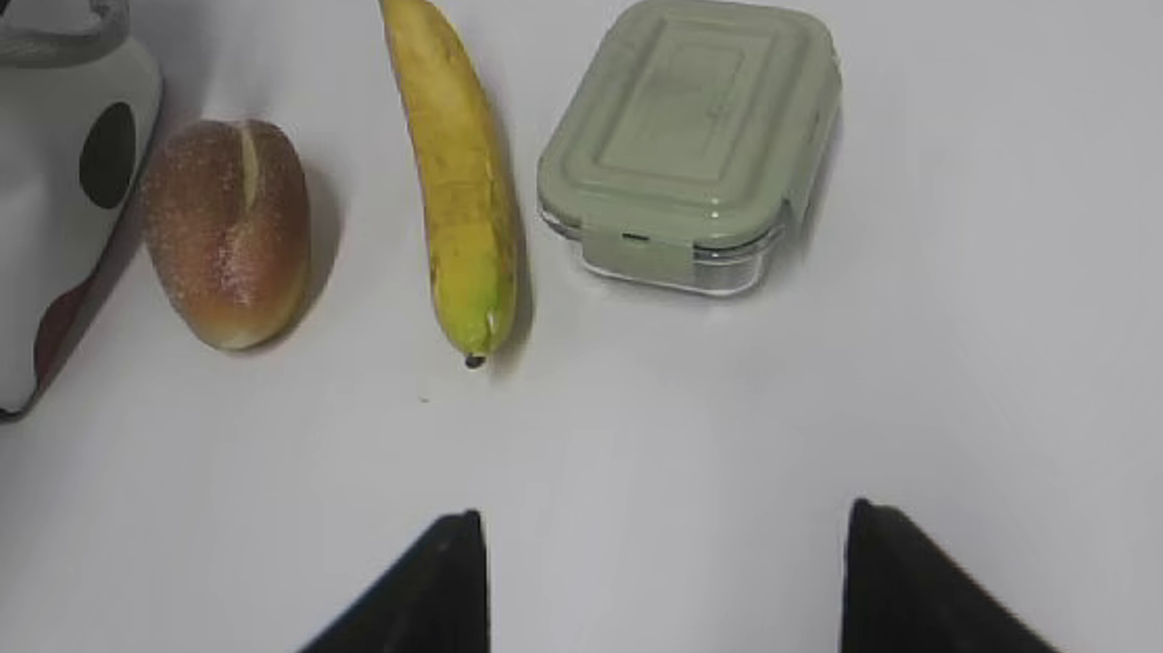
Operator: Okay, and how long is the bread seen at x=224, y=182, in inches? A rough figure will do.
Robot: 4 inches
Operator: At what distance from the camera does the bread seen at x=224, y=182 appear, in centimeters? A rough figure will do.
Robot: 42 centimeters
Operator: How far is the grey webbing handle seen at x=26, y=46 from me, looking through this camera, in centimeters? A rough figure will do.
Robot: 38 centimeters
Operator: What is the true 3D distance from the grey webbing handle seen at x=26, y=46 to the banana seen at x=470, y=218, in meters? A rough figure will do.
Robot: 0.17 meters
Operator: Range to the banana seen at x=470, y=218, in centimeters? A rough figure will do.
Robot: 43 centimeters
